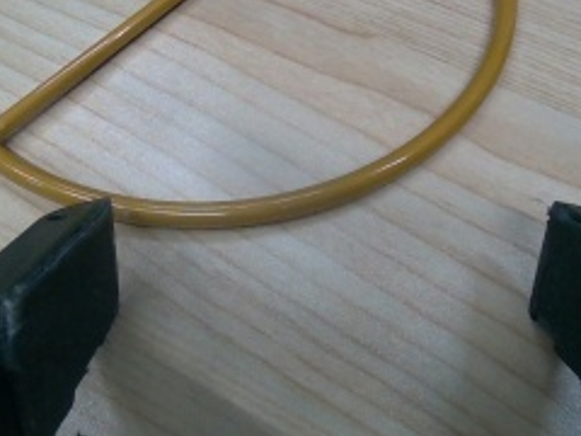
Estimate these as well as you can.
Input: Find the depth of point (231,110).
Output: 0.157 m
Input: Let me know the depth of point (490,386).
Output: 0.127 m
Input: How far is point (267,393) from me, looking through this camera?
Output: 0.126 m
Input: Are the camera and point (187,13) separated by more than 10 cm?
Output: Yes
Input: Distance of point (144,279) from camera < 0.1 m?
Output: No
